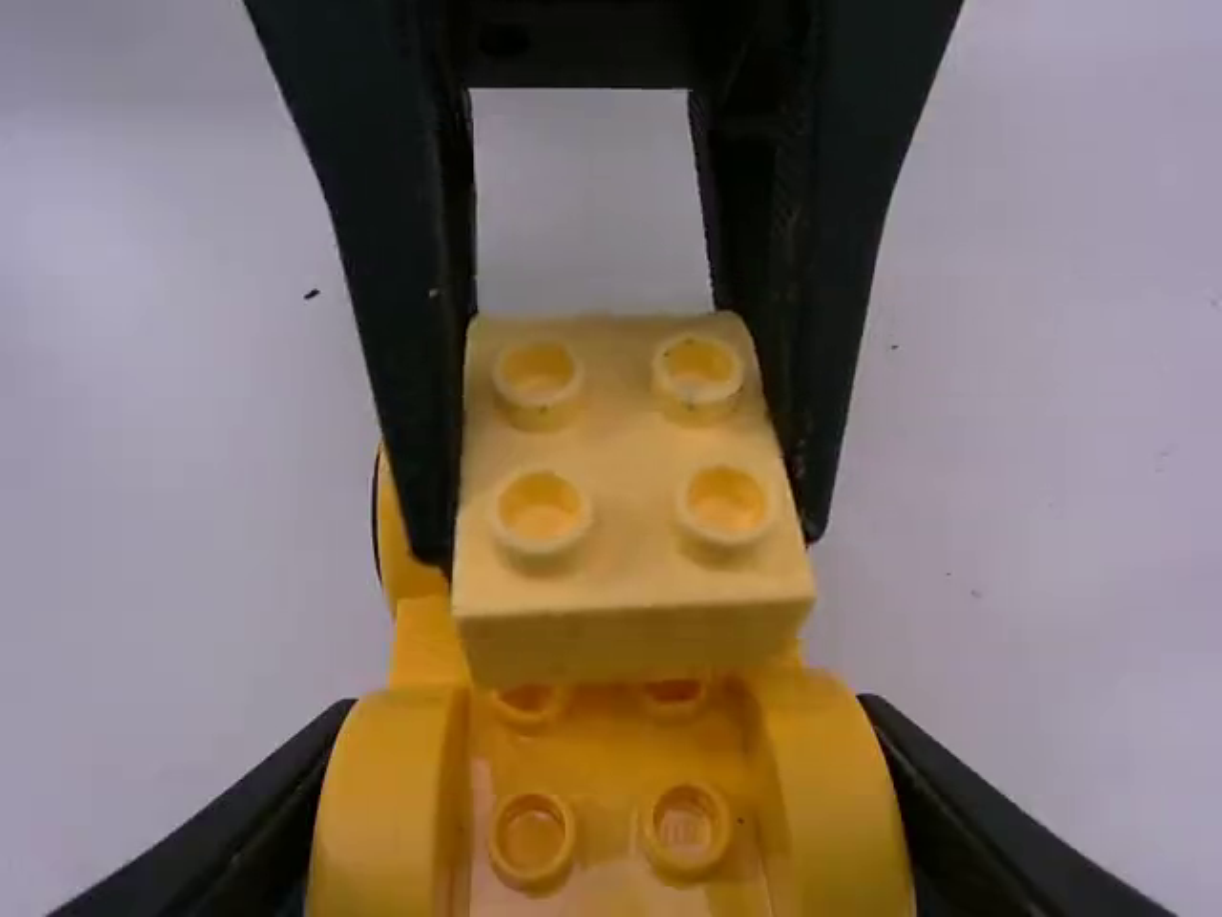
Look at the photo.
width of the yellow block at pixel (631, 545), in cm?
Close to 3.2 centimeters.
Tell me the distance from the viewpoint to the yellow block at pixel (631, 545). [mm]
The camera is 71 millimeters from the yellow block at pixel (631, 545).
